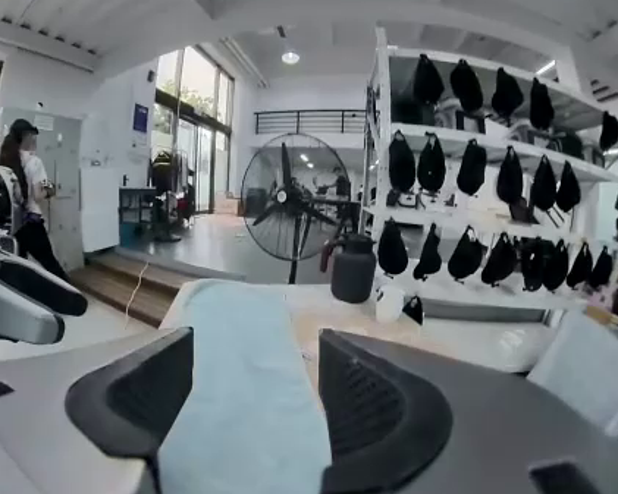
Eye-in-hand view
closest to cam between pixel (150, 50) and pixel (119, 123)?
pixel (150, 50)
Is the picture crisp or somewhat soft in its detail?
Somewhat soft and slightly blurry
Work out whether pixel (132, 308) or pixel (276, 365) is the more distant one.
pixel (132, 308)
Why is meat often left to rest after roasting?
Resting helps the meat hold on to more of its juices when it is sliced.
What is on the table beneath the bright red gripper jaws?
The gripper jaws are black, not red, and a light blue cloth lies beneath them.
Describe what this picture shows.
A wide-angle view past a gripper's two jaws shows a work table in a bright, high-ceilinged room, with a large fan, shelves hung with dark items, and people in the background.
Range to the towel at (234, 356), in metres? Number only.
0.42
